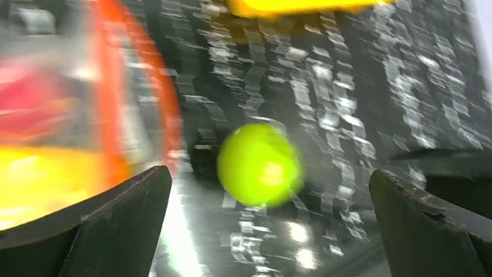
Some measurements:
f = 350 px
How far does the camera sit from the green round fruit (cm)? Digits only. 32.9
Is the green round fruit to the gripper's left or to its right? left
